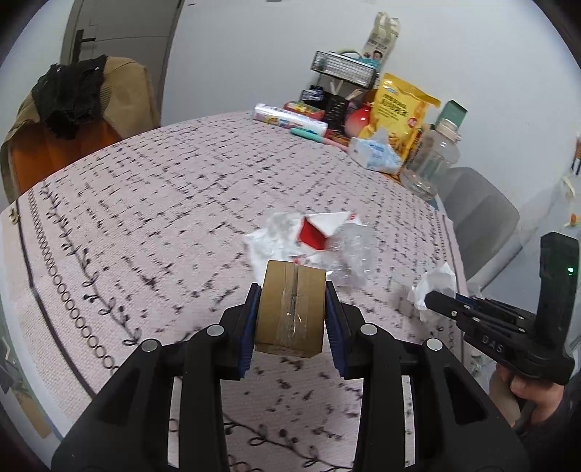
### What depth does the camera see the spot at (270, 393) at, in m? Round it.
About 0.13 meters

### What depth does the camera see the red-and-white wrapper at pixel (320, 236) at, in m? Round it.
About 0.23 meters

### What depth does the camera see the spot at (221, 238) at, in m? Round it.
About 0.22 meters

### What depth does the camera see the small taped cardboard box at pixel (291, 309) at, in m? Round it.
About 0.10 meters

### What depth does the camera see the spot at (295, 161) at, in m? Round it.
About 0.41 meters

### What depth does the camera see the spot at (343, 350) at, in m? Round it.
About 0.07 meters

